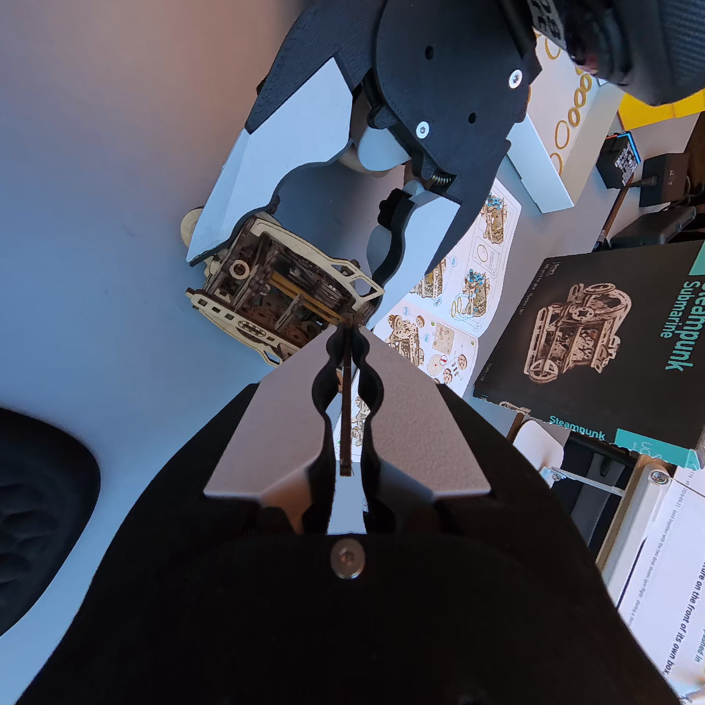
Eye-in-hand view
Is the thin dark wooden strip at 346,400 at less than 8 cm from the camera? No.
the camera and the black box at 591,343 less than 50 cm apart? Yes.
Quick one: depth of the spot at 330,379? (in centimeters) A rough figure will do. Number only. 10
